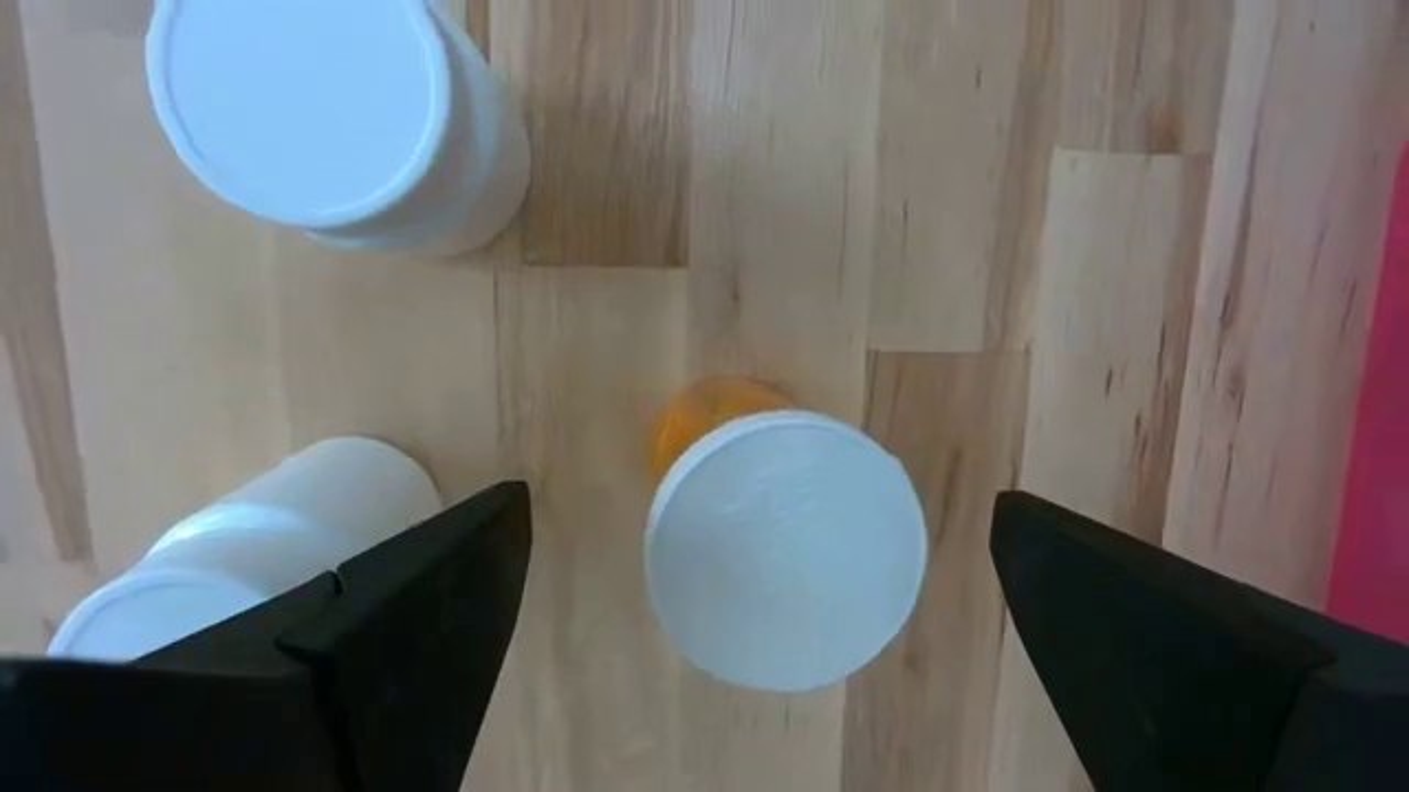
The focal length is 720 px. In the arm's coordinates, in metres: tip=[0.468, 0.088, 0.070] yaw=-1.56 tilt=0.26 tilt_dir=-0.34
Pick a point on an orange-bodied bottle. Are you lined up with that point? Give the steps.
Orange-bodied bottle: pixel (782, 546)
Where the gripper would land: (776, 528)
Offset right in the image ≈ 0.001 m
Offset up in the image ≈ -0.003 m
Image right, in the arm's axes = (cos(yaw), sin(yaw)) = (cos(-1.56), sin(-1.56)) = (0.011, -1.000)
Image up, in the arm's axes = (-sin(yaw), cos(yaw)) = (1.000, 0.011)
Move = offset right × image right + offset up × image up = 0.001 × (0.011, -1.000) + (-0.003) × (1.000, 0.011) = (-0.003, -0.001) m
Goal = tip + move = (0.468, 0.088) + (-0.003, -0.001) = (0.465, 0.087) m
Length of the move = √((-0.003)² + (-0.001)²) = 0.003 m
Lined up (within 0.02 m)? 0.003 < 0.02, so yes
